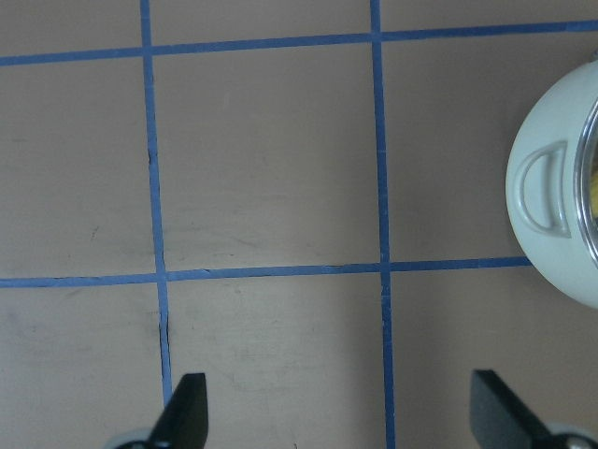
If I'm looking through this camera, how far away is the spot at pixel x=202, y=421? 14.0 centimetres
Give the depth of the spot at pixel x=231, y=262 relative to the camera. 46.0 centimetres
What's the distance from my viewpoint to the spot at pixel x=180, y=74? 45.2 centimetres
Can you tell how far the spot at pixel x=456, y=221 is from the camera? 45.0 centimetres
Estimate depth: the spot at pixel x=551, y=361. 45.4 centimetres
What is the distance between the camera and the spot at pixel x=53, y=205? 46.3 centimetres
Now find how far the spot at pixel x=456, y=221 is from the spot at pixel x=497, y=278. 7.4 centimetres
